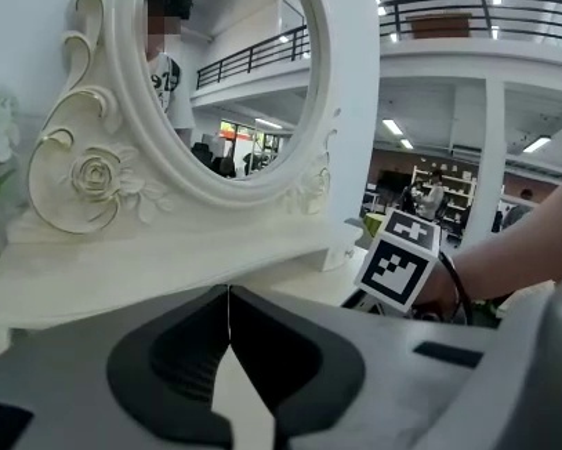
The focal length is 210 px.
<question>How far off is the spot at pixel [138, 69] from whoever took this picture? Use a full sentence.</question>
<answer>The distance from the camera to the spot at pixel [138, 69] is 164 millimetres.</answer>
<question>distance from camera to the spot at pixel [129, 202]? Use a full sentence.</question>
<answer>From the lens, the spot at pixel [129, 202] is about 231 millimetres away.</answer>
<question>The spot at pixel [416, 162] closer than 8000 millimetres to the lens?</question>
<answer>Yes</answer>
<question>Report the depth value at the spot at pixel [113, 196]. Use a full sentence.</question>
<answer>From the viewpoint of this photo, the spot at pixel [113, 196] is 203 millimetres away.</answer>
